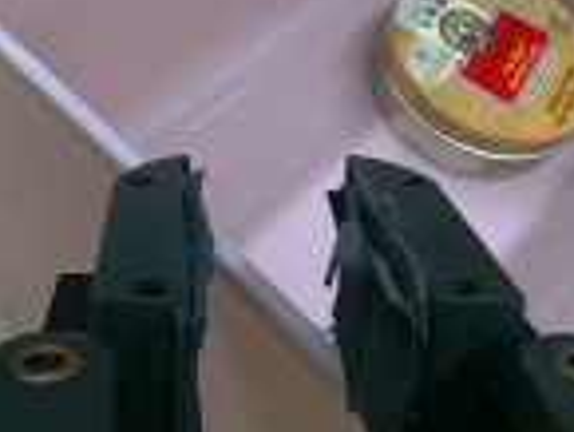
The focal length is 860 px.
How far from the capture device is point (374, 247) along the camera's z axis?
0.09 m

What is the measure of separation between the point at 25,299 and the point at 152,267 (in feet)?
0.42

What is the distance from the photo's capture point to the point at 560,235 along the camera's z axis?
28.1 cm

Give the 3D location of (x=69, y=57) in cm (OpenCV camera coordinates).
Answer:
(-5.4, -3.9, 20.6)

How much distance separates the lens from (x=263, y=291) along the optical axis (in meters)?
0.10

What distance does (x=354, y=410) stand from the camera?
93mm

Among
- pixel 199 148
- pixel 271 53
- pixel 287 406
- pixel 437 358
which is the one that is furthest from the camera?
pixel 271 53

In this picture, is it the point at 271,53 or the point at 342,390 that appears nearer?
the point at 342,390

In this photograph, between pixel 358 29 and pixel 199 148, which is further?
pixel 358 29

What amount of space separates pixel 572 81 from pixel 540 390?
0.728ft

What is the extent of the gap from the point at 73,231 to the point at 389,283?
67mm

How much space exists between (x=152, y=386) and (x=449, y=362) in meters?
0.03

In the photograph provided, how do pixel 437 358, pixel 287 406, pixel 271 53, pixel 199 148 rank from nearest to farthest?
1. pixel 437 358
2. pixel 287 406
3. pixel 199 148
4. pixel 271 53

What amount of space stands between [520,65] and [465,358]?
0.693ft

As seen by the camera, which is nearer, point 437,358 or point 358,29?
point 437,358

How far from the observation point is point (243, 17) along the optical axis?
27.0 centimetres

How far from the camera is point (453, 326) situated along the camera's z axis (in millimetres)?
77

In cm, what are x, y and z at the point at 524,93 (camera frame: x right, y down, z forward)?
(7.1, -3.7, 26.8)

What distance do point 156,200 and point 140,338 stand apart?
20 millimetres

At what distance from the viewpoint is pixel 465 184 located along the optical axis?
281mm

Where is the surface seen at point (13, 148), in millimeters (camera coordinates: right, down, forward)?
(-42, -10, 128)

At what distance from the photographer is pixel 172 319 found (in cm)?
7.4

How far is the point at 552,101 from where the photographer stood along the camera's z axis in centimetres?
26.9
